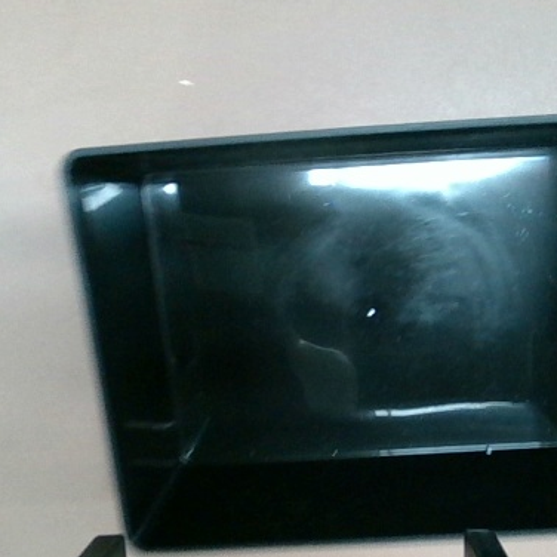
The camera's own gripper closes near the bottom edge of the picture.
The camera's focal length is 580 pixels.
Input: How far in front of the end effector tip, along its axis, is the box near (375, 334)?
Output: The forward distance from the fingertips along the gripper's axis to the box is 26.1 cm.
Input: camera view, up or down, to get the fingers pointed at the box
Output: To line up on the box, the camera view shows the gripper should go up.
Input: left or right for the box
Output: To line up with the box, the gripper must shift right.
